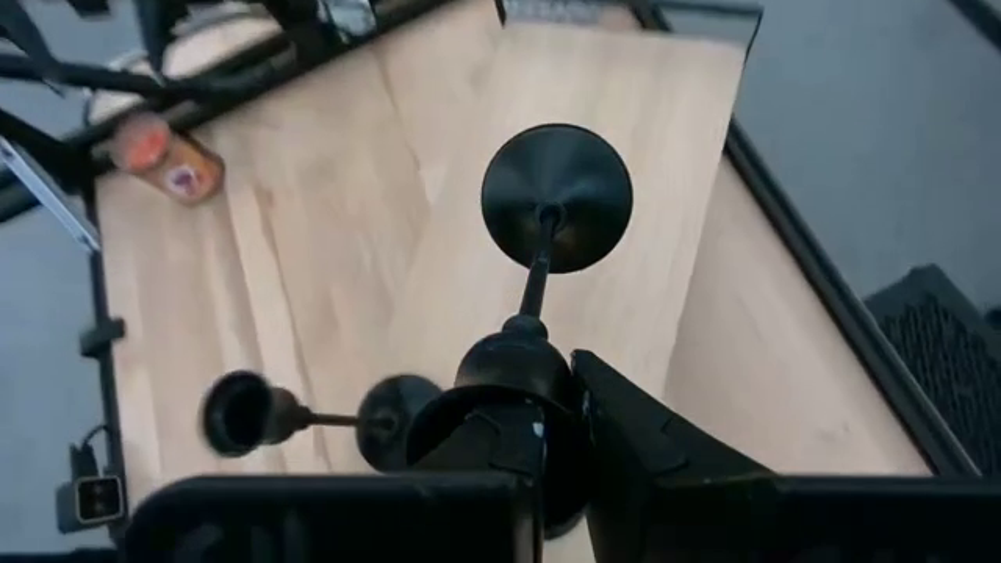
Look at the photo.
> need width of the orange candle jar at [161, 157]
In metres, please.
0.066
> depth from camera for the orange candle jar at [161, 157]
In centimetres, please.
56.0
